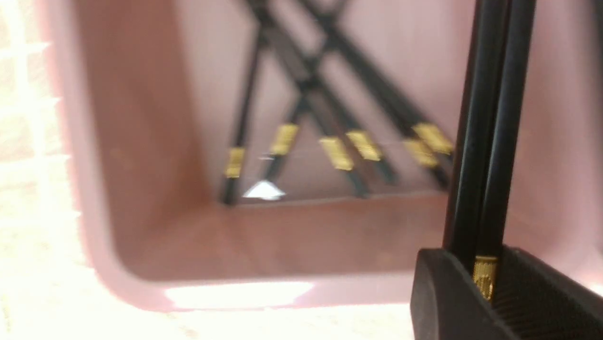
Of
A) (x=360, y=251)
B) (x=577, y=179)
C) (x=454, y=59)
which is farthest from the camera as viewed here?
(x=454, y=59)

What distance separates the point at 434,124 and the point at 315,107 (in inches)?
2.98

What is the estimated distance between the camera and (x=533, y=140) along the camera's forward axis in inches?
7.52

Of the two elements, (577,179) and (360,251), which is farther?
(360,251)

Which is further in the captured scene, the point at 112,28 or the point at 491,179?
the point at 112,28

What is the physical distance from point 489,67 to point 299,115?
0.615 feet

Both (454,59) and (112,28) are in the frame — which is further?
(454,59)

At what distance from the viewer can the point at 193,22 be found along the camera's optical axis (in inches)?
11.43

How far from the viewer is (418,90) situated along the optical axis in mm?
270

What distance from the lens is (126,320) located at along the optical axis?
0.979ft

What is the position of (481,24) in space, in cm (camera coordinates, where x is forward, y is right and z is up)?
(10.1, 4.2, 3.4)

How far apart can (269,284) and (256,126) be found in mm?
122

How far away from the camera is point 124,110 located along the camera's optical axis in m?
0.224

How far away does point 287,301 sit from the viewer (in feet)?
0.640

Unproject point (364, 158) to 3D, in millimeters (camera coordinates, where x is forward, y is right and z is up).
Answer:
(275, 40, 7)

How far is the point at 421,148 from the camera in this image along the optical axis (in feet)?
0.885

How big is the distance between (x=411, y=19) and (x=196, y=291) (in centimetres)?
20.3

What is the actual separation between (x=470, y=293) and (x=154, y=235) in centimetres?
17.8

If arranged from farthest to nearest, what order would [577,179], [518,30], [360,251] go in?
[360,251]
[577,179]
[518,30]

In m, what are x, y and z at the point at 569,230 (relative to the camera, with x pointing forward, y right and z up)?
(0.177, 0.110, -0.025)

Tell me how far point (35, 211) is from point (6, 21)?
138 millimetres

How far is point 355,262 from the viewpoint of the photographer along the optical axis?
20.2 centimetres

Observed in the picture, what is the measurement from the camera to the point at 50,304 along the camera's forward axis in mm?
307
